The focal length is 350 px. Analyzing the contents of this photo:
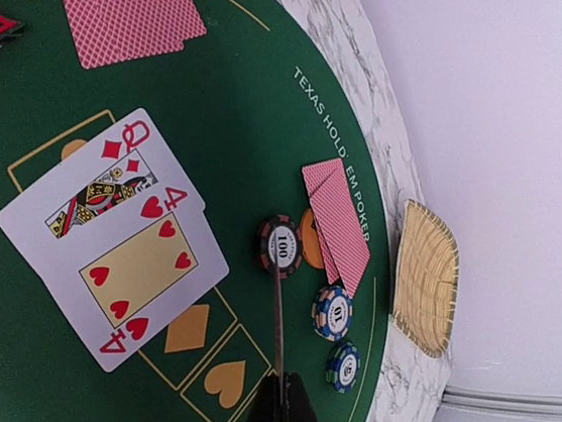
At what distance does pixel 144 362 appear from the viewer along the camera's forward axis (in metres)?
0.148

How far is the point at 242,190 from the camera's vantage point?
0.205m

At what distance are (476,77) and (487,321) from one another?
0.377 m

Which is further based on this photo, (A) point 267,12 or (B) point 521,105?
(B) point 521,105

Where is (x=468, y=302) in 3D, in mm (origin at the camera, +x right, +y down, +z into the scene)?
(301, 145, 489)

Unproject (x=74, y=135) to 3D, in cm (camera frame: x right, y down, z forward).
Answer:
(-9.0, -3.3, 13.1)

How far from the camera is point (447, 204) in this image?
448 millimetres

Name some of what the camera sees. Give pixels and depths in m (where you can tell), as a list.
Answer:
- empty heart box (226, 380): 0.183 m
- mat (254, 95): 0.217 m
- card (277, 317)

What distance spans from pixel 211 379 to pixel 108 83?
0.535ft

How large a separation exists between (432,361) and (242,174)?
44.5 cm

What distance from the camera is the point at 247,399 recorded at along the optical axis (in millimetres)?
193

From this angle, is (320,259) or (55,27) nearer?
(55,27)

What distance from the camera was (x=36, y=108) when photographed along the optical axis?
0.118 m

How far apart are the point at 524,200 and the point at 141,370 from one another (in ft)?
1.490

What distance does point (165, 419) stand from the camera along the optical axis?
0.151 meters

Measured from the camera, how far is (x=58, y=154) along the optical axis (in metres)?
0.126

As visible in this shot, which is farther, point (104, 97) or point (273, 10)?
point (273, 10)

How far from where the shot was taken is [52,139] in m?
0.124
